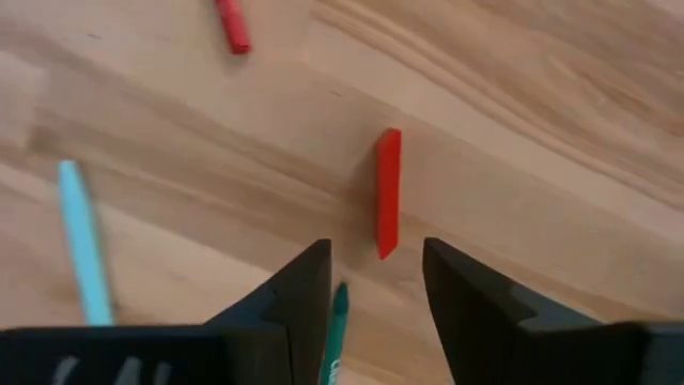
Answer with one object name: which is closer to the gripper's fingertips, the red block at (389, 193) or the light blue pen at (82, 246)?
The red block.
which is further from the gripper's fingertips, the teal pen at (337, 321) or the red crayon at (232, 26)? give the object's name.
The red crayon.
